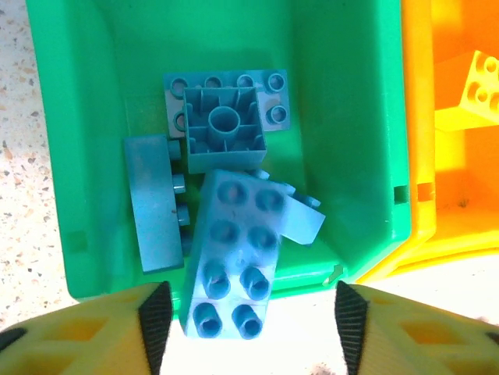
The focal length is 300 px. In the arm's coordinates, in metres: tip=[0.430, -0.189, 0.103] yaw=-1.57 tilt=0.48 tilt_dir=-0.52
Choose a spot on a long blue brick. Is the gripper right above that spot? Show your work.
Long blue brick: pixel (238, 254)
Spot straight below the gripper: (236, 269)
Offset right in the image: about 0.000 m
Offset up in the image: about 0.006 m
Image right, in the arm's axes = (cos(yaw), sin(yaw)) = (cos(-1.57), sin(-1.57)) = (0.001, -1.000)
Image up, in the arm's axes = (-sin(yaw), cos(yaw)) = (1.000, 0.001)
Move = offset right * image right + offset up * image up = 0.000 * (0.001, -1.000) + 0.006 * (1.000, 0.001) = (0.006, 0.000) m
New position = tip + move = (0.430, -0.189) + (0.006, 0.000) = (0.436, -0.189) m
Length of the move = sqrt(0.006^2 + 0.000^2) = 0.006 m
Lined up (within 0.02 m)? 0.006 < 0.02, so yes
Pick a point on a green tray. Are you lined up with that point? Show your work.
Green tray: pixel (343, 117)
Spot straight below the gripper: (236, 269)
Offset right in the image: about 0.052 m
Offset up in the image: about 0.063 m
Image right, in the arm's axes = (cos(yaw), sin(yaw)) = (cos(-1.57), sin(-1.57)) = (0.001, -1.000)
Image up, in the arm's axes = (-sin(yaw), cos(yaw)) = (1.000, 0.001)
Move = offset right * image right + offset up * image up = 0.052 * (0.001, -1.000) + 0.063 * (1.000, 0.001) = (0.063, -0.052) m
New position = tip + move = (0.430, -0.189) + (0.063, -0.052) = (0.493, -0.241) m
Length of the move = sqrt(0.063^2 + (-0.052)^2) = 0.082 m
Lined up (within 0.02 m)? 0.082 >= 0.02, so no
